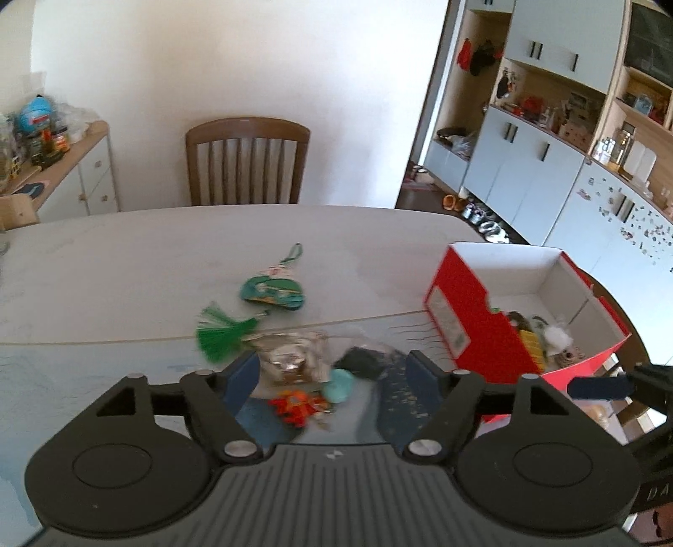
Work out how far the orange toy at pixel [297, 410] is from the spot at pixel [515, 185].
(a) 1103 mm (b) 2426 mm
b

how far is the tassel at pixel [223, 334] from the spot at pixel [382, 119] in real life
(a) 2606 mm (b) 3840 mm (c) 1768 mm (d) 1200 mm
d

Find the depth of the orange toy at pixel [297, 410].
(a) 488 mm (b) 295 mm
b

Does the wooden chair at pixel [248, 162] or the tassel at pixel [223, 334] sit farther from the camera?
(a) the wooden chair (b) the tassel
a

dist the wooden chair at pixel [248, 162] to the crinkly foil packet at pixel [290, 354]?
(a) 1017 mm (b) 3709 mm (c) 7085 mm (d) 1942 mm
a

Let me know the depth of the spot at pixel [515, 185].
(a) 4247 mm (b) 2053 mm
b

